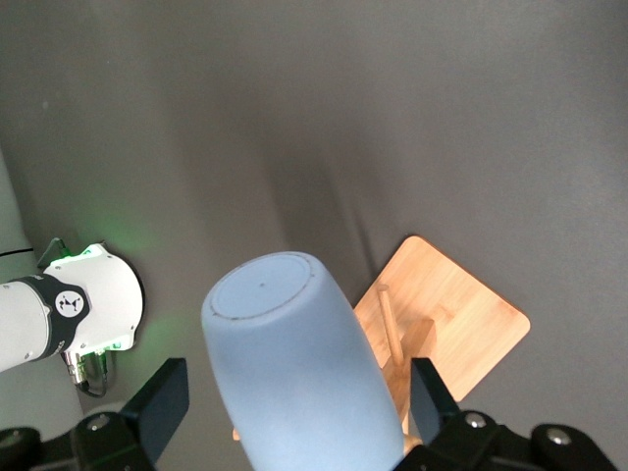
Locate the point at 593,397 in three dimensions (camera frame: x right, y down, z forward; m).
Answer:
(0.285, 0.166, 0.388)

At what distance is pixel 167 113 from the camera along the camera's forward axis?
1.869ft

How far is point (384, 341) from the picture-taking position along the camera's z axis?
0.461m

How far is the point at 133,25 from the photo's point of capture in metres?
0.579

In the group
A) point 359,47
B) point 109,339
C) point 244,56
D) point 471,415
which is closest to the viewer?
point 471,415

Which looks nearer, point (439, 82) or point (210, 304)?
point (210, 304)

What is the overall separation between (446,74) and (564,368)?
338 mm

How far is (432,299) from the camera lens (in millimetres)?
430

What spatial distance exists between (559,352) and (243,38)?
53.6 centimetres

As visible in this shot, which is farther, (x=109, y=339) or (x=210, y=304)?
(x=109, y=339)

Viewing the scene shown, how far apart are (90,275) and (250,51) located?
16.51 inches

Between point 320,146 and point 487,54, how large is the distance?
8.20 inches

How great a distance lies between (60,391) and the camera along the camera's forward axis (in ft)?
2.389

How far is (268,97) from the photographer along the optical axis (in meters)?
0.500

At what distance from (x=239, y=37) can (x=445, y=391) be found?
1.711 feet

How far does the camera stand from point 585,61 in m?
0.363

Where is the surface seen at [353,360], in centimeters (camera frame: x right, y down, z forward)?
(1.5, 4.9, 15.0)

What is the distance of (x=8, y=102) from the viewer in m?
0.717

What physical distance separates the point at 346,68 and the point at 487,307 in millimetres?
320

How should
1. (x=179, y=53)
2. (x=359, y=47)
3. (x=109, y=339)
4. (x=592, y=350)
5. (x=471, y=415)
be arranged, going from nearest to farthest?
1. (x=471, y=415)
2. (x=592, y=350)
3. (x=359, y=47)
4. (x=179, y=53)
5. (x=109, y=339)

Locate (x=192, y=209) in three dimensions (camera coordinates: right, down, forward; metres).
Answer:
(-0.186, -0.041, 0.568)

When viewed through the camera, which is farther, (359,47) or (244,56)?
(244,56)

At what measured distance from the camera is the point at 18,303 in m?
0.489
